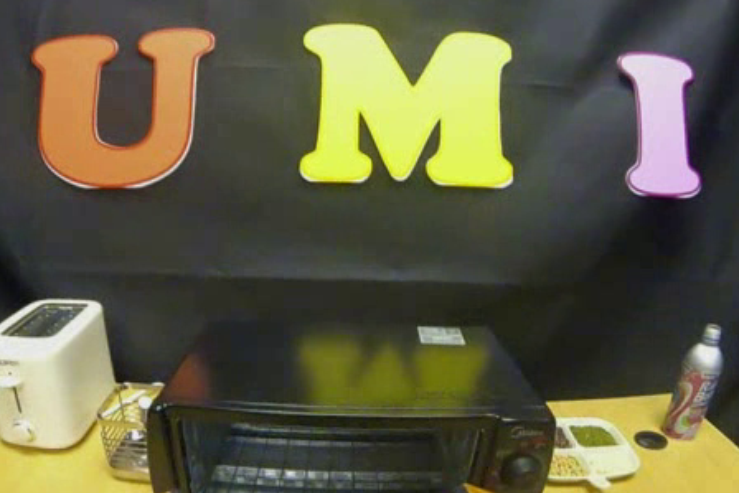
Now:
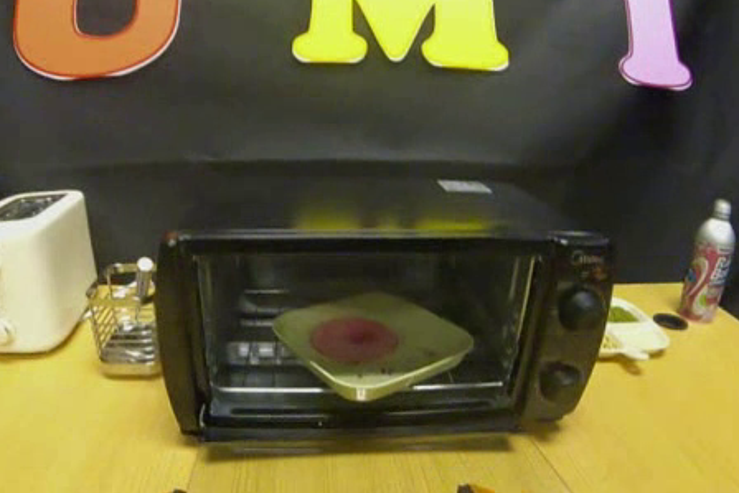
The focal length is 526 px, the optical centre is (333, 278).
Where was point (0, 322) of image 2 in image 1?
[23, 423]
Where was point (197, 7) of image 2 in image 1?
[210, 119]
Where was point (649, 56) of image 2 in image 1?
[657, 164]
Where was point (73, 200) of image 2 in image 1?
[92, 313]
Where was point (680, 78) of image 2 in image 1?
[688, 185]
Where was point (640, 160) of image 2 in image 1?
[645, 271]
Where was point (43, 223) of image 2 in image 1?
[62, 342]
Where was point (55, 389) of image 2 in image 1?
[70, 483]
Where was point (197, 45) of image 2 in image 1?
[210, 159]
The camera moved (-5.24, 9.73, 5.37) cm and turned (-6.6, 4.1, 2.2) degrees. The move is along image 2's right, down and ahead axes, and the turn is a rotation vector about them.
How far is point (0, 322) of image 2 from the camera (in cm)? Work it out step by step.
In image 1: (23, 423)
Lens distortion: too large to triangulate
Depth ≈ 45.8 cm
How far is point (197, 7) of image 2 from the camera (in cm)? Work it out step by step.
In image 1: (210, 119)
Lens distortion: too large to triangulate
Depth ≈ 65.0 cm
